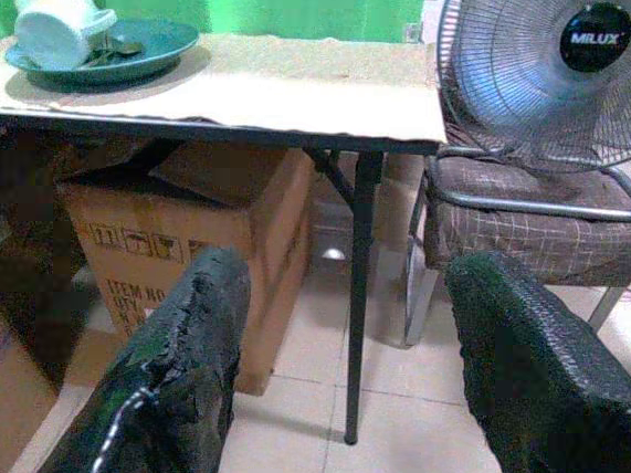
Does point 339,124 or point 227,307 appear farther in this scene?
point 339,124

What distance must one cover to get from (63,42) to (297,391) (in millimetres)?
728

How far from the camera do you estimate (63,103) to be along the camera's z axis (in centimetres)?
47.9

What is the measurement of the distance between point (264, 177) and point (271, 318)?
0.31 meters

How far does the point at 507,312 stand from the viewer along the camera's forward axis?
7.4 centimetres

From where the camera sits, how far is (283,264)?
0.90 metres

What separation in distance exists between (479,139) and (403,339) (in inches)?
18.14

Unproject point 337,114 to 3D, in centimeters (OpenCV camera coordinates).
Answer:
(2.2, -12.4, 45.5)

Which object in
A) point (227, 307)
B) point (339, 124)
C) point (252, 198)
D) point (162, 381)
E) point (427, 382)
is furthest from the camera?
point (427, 382)

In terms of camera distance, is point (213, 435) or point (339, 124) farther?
point (339, 124)

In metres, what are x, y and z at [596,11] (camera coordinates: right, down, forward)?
(0.383, -0.307, 0.606)

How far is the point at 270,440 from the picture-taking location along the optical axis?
0.86 meters

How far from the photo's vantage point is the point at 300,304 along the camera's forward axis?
110.6 cm

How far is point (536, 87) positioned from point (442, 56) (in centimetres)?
15.2

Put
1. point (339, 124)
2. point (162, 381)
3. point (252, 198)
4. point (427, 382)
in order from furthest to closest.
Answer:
1. point (427, 382)
2. point (252, 198)
3. point (339, 124)
4. point (162, 381)

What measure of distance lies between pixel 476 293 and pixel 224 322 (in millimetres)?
48

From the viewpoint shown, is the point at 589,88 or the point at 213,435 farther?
the point at 589,88

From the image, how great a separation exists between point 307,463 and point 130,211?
1.800 ft

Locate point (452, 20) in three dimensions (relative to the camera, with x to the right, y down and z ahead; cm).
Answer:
(21.5, -33.8, 69.6)

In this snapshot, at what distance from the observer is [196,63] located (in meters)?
0.59

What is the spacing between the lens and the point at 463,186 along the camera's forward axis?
823 millimetres

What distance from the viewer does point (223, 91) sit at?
509 mm

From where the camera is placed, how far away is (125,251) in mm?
751
